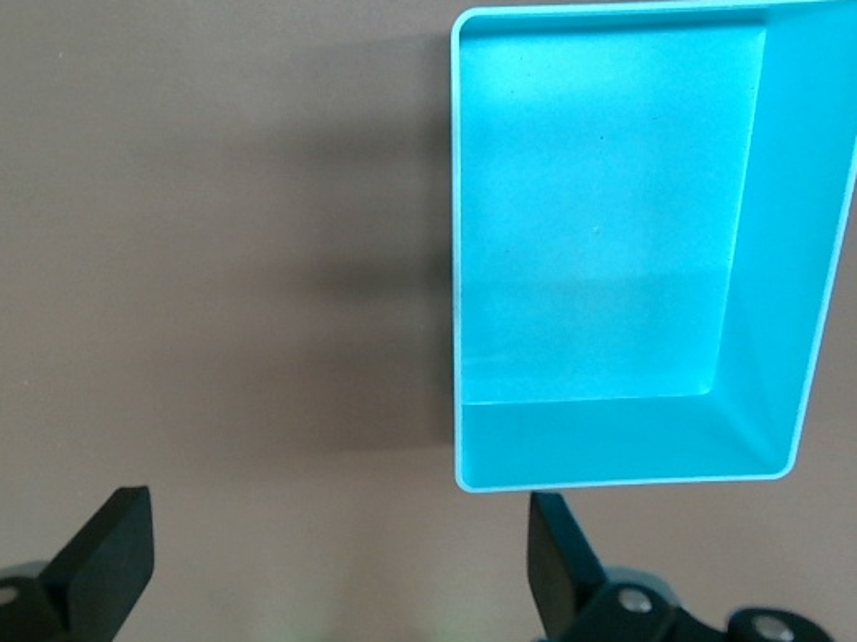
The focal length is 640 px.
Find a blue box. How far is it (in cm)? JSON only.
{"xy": [655, 160], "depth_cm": 47.5}
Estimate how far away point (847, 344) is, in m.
0.527
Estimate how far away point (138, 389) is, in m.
0.536
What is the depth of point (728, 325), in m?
0.511
